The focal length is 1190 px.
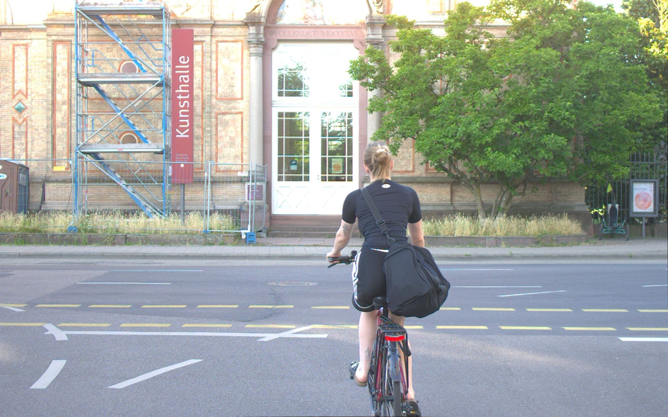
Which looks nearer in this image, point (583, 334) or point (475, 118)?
point (583, 334)

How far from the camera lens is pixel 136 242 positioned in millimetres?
31694

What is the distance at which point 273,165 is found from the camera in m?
36.0

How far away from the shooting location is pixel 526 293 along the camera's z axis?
17.7 m

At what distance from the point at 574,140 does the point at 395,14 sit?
26.9 ft

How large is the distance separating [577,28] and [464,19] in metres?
3.01

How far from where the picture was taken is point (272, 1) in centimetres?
3555

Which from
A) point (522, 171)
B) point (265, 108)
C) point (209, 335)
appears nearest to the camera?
point (209, 335)

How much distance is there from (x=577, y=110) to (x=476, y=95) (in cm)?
278

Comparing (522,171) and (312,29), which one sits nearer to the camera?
(522,171)

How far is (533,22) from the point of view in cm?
3392

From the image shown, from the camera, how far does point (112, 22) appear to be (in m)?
35.0

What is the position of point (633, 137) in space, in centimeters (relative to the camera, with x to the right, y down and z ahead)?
(830, -183, 3284)

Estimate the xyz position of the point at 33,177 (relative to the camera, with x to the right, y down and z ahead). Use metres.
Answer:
(-9.01, -0.82, 36.02)

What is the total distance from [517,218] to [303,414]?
28.2 m

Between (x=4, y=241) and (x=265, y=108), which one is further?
(x=265, y=108)

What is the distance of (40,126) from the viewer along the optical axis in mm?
37005

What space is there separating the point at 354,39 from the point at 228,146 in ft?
16.4

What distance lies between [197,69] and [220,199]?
4.84m

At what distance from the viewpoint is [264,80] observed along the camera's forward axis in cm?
3563

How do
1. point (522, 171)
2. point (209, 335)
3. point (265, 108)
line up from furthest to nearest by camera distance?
point (265, 108), point (522, 171), point (209, 335)

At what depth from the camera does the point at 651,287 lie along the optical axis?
18759mm

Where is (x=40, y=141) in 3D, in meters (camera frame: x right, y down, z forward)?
(-9.04, -1.94, 36.98)
